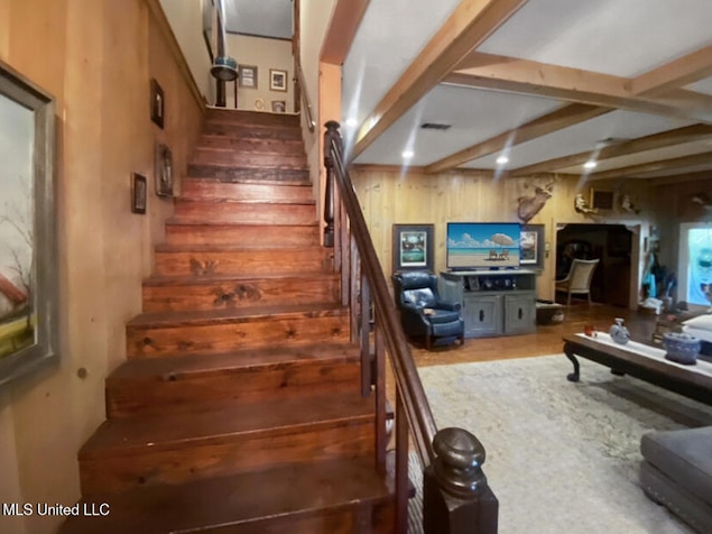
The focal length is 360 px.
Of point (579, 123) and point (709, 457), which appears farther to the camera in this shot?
point (579, 123)

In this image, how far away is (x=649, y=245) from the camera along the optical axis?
7.03 m

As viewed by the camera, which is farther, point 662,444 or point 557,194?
point 557,194

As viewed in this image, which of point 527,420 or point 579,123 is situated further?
point 579,123

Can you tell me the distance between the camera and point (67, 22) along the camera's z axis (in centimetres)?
119

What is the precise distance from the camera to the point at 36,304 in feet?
3.24

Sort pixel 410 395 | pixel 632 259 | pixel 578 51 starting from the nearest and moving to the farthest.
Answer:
pixel 410 395, pixel 578 51, pixel 632 259

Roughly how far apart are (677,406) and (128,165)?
13.8ft

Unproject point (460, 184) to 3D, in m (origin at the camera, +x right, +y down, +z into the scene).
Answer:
(1.73, -1.36, 6.00)

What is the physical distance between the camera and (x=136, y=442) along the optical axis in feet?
4.00

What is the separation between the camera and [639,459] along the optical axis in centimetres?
223

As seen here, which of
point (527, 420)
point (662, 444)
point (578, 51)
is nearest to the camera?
point (662, 444)

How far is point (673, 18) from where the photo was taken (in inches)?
72.9

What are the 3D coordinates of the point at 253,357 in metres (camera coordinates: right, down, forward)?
(-0.45, 0.40, 1.59)

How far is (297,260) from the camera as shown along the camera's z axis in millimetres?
2252

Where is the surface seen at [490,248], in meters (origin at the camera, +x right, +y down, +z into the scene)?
(2.26, -0.31, 6.09)

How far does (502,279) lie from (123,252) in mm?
5273

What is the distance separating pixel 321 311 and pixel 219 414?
0.64 m

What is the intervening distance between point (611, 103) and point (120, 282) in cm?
334

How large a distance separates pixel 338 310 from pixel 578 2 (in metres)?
1.88

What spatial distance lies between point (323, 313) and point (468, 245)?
4.72 meters

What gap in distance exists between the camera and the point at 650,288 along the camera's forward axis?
7.14 metres

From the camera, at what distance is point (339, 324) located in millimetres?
1830
